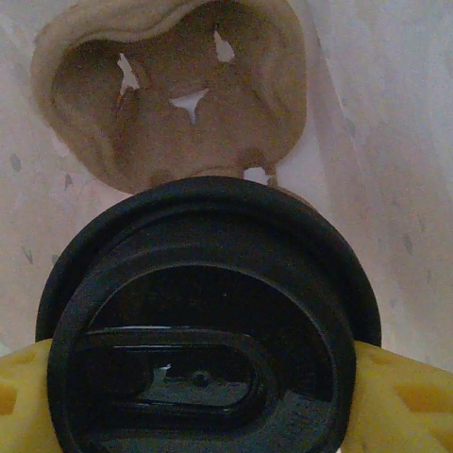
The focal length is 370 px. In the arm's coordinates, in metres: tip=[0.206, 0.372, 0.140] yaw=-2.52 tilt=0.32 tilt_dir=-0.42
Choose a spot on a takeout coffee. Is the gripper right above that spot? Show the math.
Takeout coffee: pixel (205, 340)
Going straight down, the gripper lands at: (210, 362)
Gap right in the image ≈ 0.002 m
Gap up in the image ≈ 0.013 m
Image right, in the arm's axes = (cos(yaw), sin(yaw)) = (cos(-2.52), sin(-2.52)) = (-0.813, -0.582)
Image up, in the arm's axes = (-sin(yaw), cos(yaw)) = (0.582, -0.813)
Move = gap right × image right + gap up × image up = 0.002 × (-0.813, -0.582) + 0.013 × (0.582, -0.813) = (0.006, -0.012) m
Target = tip + move = (0.206, 0.372) + (0.006, -0.012) = (0.212, 0.360) m
Length of the move = √(0.006² + (-0.012)²) = 0.013 m
Lined up (within 0.02 m)? 0.013 < 0.02, so yes
